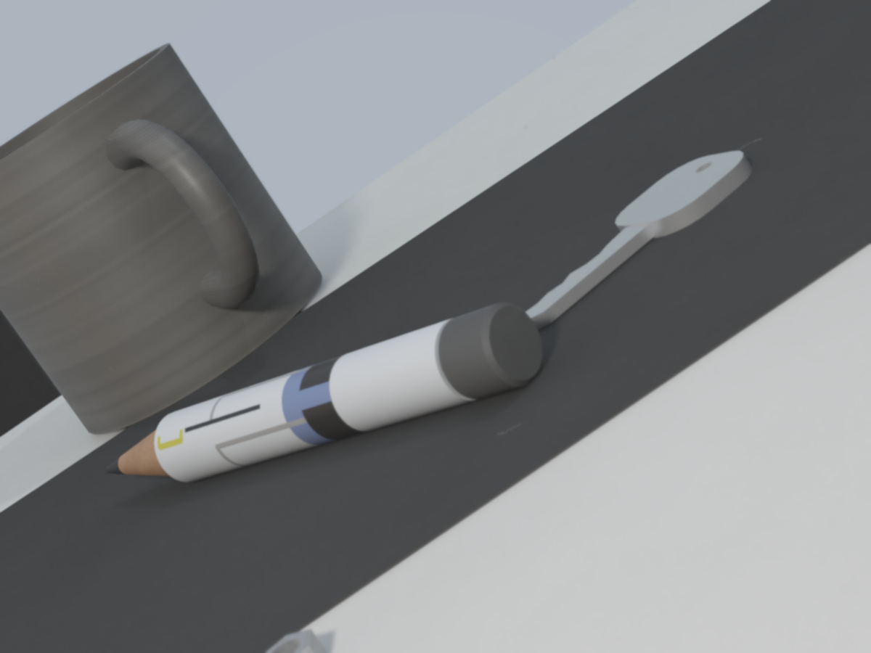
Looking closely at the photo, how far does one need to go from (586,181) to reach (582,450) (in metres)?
0.16

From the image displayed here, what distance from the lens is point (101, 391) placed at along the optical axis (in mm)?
489

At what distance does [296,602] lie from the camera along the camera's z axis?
30.3cm

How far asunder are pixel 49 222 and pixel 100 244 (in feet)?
0.05

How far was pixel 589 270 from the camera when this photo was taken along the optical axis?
0.36 meters

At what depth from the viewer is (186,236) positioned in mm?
477

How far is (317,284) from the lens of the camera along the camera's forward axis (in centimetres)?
50.9

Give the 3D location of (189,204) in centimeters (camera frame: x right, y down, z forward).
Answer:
(-6.1, -3.0, 44.5)

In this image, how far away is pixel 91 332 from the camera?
0.48 metres

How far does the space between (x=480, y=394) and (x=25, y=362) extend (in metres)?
1.84

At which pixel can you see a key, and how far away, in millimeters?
[651,221], 367 millimeters

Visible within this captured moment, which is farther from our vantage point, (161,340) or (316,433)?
(161,340)

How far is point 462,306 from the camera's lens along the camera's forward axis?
0.41 metres

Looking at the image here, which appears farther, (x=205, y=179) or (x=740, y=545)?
(x=205, y=179)

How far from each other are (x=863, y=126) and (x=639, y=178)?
0.07 metres

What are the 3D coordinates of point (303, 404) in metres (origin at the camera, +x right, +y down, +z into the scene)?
(-0.026, 0.016, 0.361)

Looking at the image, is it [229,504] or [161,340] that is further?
[161,340]

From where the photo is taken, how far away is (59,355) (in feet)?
1.60
